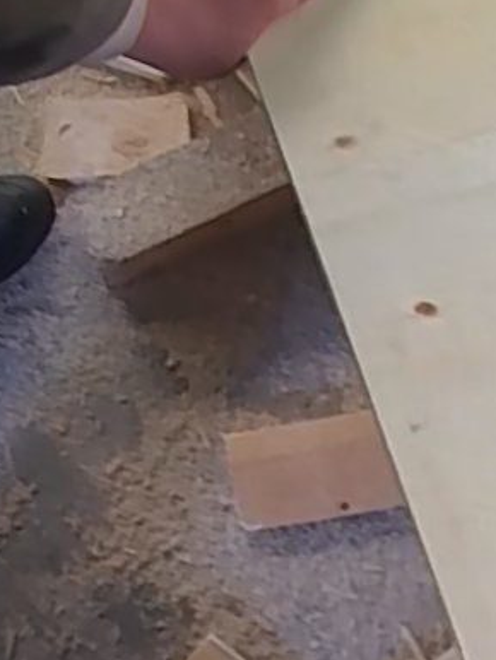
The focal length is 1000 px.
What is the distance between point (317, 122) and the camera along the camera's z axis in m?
0.577

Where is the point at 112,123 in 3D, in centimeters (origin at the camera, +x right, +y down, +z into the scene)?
(-13.3, -20.2, 96.0)

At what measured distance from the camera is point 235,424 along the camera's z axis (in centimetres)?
89.0

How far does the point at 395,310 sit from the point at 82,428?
1.376 ft

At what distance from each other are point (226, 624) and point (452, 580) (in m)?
0.377

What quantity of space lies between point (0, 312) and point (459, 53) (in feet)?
1.646

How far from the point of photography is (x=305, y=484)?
87.4 cm

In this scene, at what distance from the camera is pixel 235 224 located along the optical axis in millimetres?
887

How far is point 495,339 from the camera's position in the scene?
21.44 inches

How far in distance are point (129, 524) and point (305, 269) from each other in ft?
0.899

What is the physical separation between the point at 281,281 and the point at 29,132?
11.54 inches

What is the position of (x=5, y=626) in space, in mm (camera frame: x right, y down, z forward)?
(-201, 245, 841)

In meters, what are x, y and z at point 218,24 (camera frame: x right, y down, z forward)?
(-0.017, -0.178, 0.571)

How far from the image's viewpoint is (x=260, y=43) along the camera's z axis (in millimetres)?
586

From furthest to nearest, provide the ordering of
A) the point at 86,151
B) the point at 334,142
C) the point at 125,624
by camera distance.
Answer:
the point at 86,151, the point at 125,624, the point at 334,142

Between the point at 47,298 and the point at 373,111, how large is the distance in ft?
1.442

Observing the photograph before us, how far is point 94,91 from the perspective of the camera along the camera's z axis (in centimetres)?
97.8

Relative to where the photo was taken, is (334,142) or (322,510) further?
(322,510)

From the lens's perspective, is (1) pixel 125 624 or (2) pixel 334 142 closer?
(2) pixel 334 142

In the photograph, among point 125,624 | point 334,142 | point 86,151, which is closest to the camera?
point 334,142

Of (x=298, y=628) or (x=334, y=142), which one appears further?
(x=298, y=628)

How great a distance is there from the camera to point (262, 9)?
57.3 centimetres

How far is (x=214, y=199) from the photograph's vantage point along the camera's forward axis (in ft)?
2.838
